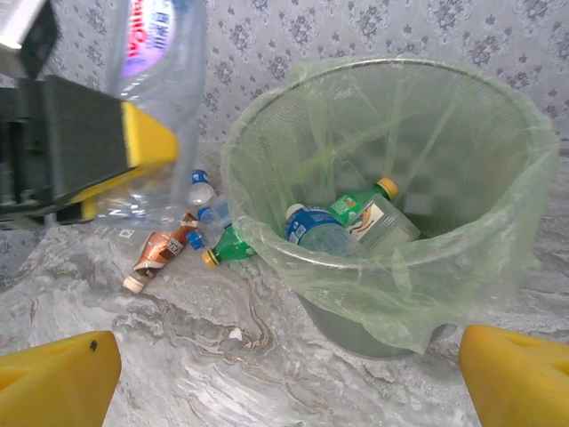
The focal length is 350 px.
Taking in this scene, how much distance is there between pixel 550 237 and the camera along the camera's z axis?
0.497m

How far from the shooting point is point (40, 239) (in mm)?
781

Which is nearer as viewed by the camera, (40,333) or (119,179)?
(119,179)

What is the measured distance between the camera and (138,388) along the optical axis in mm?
499

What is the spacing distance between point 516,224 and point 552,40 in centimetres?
47.8

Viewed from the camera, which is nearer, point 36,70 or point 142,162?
point 142,162

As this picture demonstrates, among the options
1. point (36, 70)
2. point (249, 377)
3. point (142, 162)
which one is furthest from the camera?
point (249, 377)

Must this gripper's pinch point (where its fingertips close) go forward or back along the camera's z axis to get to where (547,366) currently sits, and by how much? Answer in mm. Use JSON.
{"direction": "back", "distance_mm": 27}

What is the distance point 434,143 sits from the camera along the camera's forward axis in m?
0.403

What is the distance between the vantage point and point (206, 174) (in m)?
0.702

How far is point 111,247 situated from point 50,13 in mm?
562

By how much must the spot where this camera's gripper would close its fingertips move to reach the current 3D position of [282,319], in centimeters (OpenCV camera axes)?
(-0.6, 12.2, 42.2)

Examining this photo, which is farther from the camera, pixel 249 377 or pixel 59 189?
pixel 249 377

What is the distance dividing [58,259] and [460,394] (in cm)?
74.5

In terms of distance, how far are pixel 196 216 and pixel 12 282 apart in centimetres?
40.4

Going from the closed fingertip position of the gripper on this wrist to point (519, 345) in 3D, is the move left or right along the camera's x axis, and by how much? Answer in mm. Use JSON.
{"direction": "right", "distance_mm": 52}

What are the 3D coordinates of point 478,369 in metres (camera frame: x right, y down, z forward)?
(0.048, 0.039, 0.085)

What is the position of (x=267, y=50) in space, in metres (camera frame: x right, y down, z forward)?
(-0.034, -0.301, 0.636)

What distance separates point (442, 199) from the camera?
0.429 meters

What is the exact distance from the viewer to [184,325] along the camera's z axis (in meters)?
0.545

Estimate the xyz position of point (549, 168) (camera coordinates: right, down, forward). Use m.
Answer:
(0.176, -0.030, 0.229)

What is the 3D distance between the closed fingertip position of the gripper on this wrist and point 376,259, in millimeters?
141

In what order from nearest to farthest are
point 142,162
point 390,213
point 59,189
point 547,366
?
1. point 547,366
2. point 59,189
3. point 142,162
4. point 390,213

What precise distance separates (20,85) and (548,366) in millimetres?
213

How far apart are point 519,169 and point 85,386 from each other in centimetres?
29.6

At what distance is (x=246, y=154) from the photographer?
1.144 ft

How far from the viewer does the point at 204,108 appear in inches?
30.81
